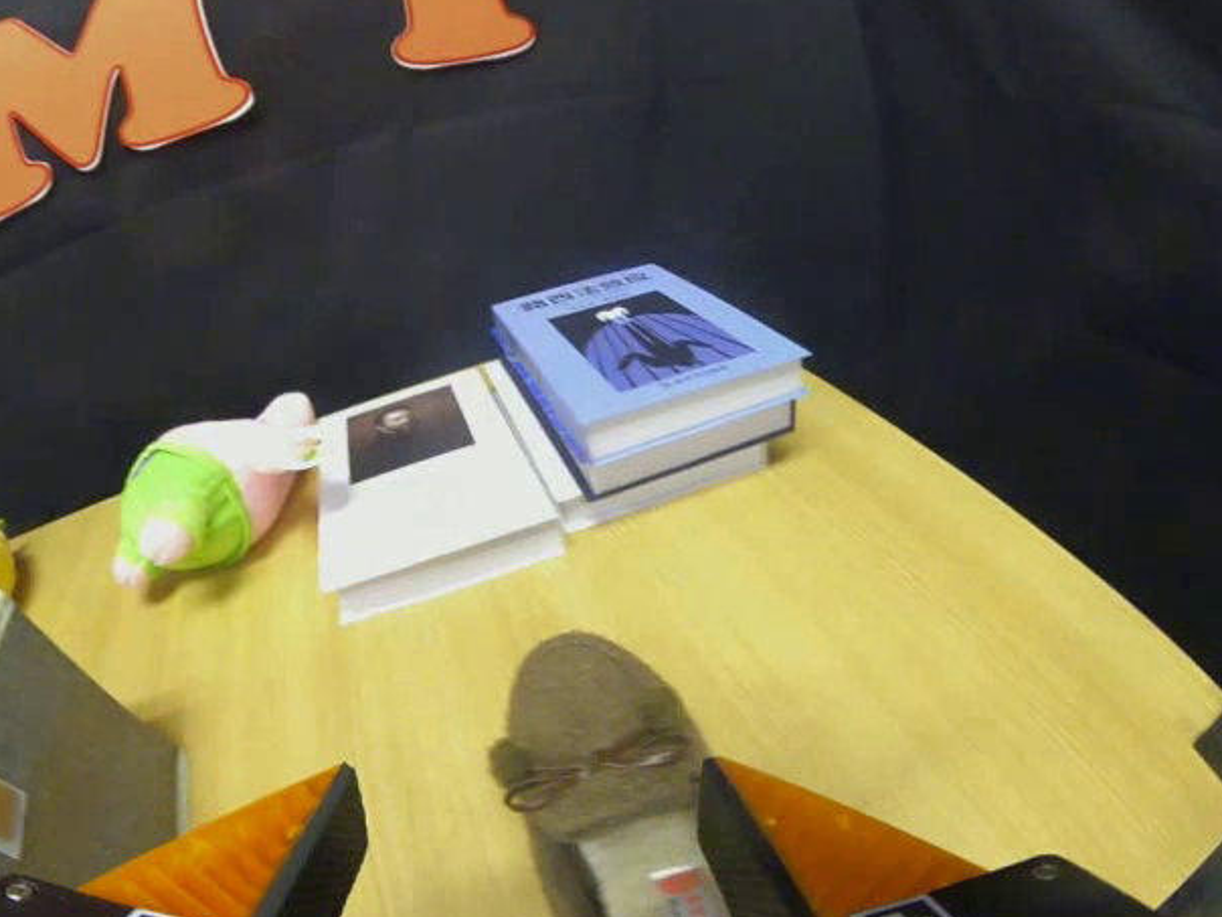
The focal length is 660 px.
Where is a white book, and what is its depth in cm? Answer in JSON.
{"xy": [442, 519], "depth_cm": 44.1}
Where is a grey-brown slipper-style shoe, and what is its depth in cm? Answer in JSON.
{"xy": [603, 752], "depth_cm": 22.8}
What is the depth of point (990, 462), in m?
0.798
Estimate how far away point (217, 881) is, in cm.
8.6
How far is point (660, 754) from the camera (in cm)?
22.0
